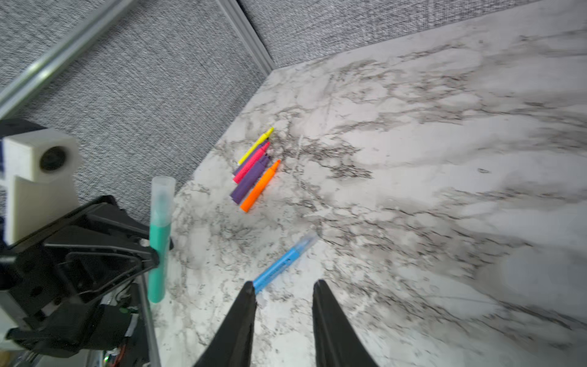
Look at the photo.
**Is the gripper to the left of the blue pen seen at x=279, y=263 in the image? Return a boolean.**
False

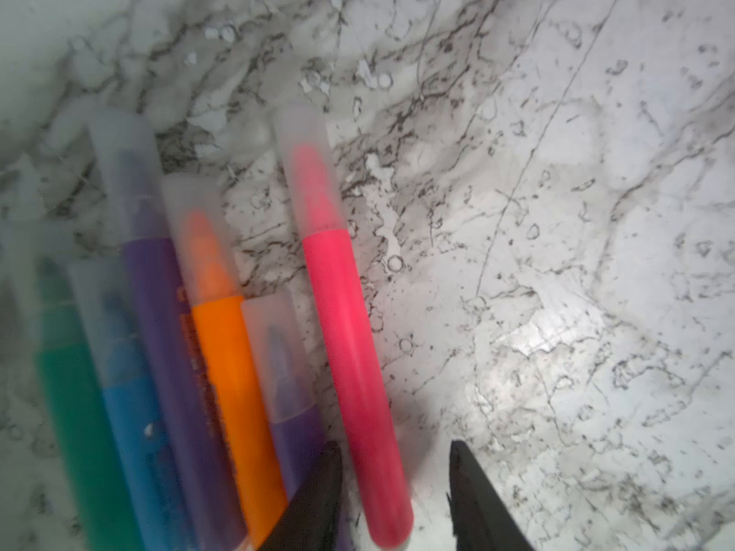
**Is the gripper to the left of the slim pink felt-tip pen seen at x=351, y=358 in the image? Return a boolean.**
False

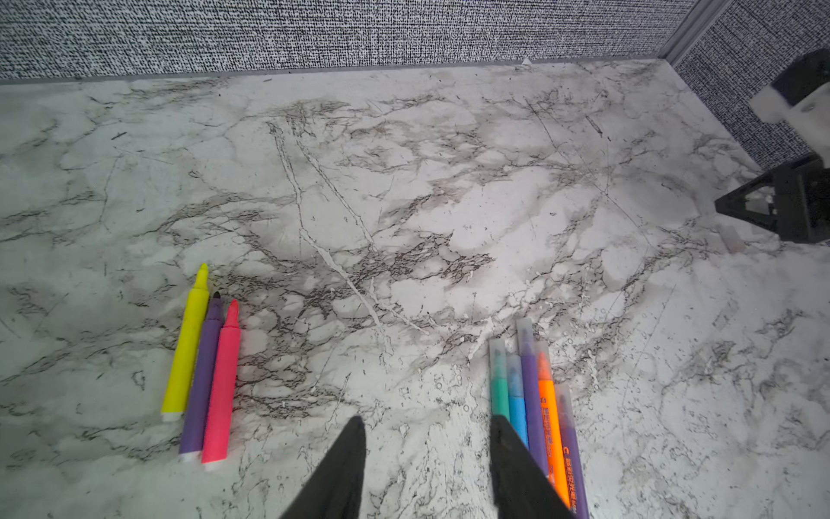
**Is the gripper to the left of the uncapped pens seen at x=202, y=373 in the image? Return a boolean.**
False

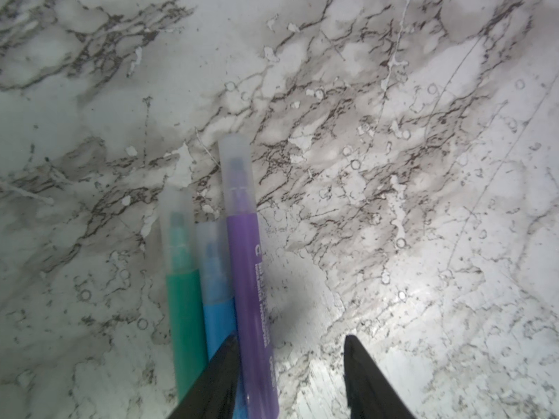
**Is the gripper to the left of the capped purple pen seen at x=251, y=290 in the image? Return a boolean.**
False

